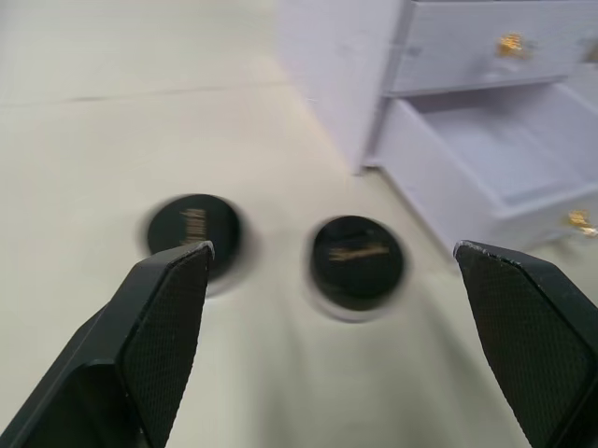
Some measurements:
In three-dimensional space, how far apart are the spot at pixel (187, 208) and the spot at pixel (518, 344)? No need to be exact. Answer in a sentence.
As the crow flies, the spot at pixel (187, 208) to the spot at pixel (518, 344) is 17 cm.
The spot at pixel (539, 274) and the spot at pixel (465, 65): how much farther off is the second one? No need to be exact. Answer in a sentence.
In this image, the spot at pixel (465, 65) is behind the spot at pixel (539, 274) by roughly 15 cm.
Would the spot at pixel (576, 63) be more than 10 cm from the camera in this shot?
Yes
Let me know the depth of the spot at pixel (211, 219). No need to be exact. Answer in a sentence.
Seen from the camera, the spot at pixel (211, 219) lies at a depth of 20 cm.
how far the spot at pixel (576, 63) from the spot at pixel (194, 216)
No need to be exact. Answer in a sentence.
The spot at pixel (194, 216) lies at a distance from the spot at pixel (576, 63) of about 29 cm.
